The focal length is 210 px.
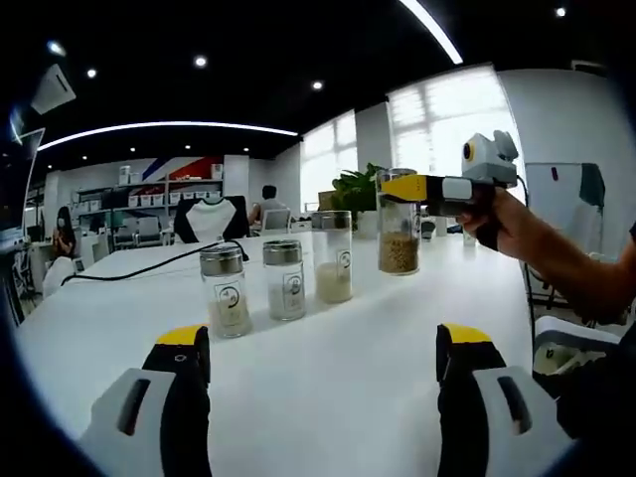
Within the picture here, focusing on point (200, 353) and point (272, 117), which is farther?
point (272, 117)

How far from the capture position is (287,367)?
14.0cm

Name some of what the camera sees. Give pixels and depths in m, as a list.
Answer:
- table (328, 358): 0.153 m

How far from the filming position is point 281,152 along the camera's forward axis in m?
4.92

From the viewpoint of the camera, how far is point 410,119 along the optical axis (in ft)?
7.40

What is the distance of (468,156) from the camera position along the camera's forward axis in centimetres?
19.8

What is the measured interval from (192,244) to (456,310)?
1.05 m

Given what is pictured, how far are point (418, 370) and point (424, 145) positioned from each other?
2.67 m

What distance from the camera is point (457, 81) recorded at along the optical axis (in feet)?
5.28

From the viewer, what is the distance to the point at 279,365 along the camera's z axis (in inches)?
5.59

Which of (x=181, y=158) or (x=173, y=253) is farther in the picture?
(x=181, y=158)

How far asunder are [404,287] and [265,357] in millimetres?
241

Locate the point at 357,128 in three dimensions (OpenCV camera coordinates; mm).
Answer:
(519, -1715, 2955)

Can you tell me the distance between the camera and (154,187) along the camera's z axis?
11.360 ft

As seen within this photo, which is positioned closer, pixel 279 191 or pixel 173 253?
pixel 173 253

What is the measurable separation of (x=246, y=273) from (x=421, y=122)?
2.71 metres

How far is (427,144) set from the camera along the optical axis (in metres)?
2.15

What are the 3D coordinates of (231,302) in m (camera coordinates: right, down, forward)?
(-0.085, 0.059, 0.171)
